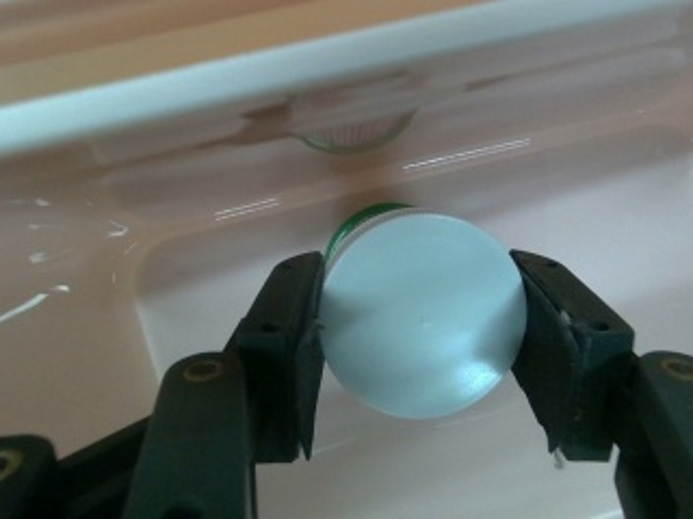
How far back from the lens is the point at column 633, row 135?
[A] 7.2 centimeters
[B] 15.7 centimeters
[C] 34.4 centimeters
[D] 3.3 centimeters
[B]
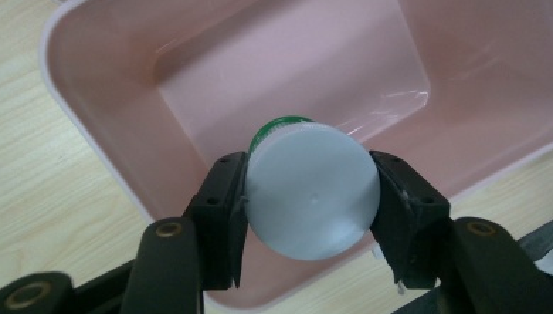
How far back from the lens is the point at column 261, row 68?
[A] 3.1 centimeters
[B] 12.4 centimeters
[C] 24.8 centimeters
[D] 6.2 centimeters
[C]
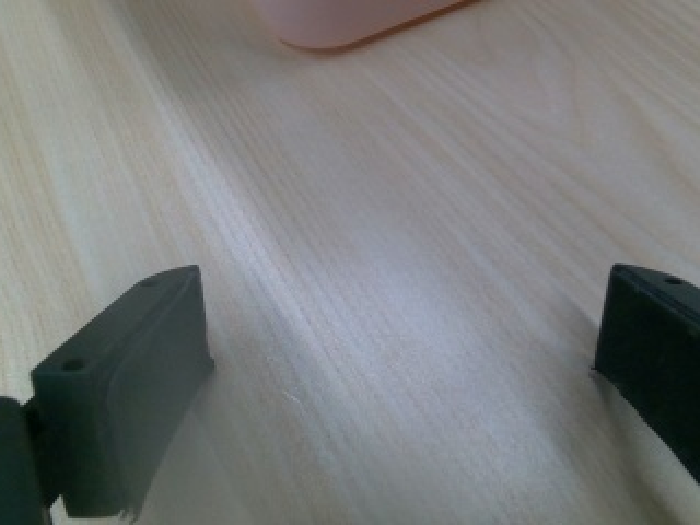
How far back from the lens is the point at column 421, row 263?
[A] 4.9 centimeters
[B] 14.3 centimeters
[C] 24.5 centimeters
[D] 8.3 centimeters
[B]
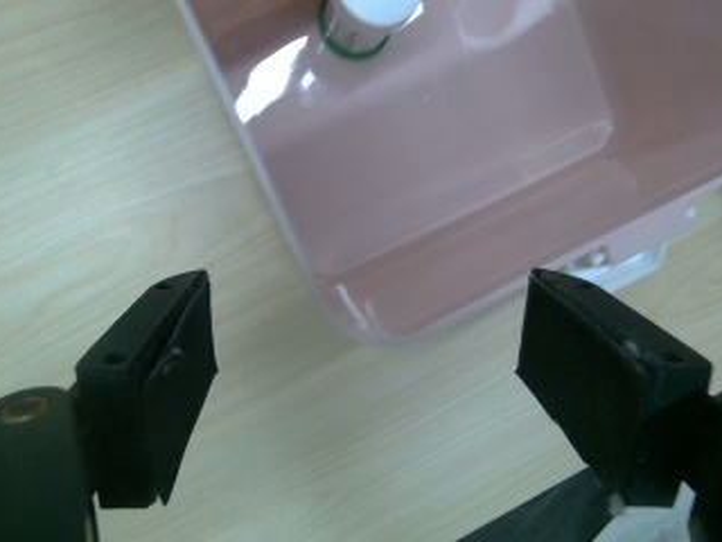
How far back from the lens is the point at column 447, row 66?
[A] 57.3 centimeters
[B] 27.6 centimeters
[B]
